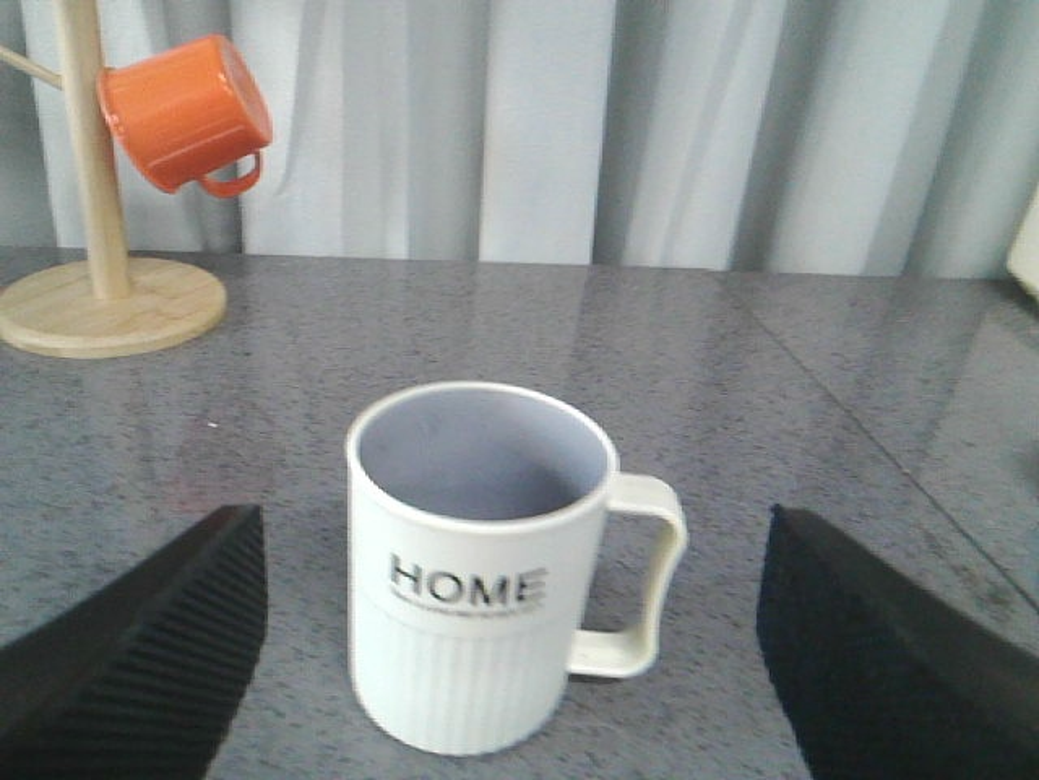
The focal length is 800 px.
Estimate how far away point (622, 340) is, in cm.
54.9
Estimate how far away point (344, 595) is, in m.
0.318
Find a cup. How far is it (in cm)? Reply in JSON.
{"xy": [484, 486], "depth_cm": 29.6}
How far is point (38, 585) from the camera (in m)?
0.308
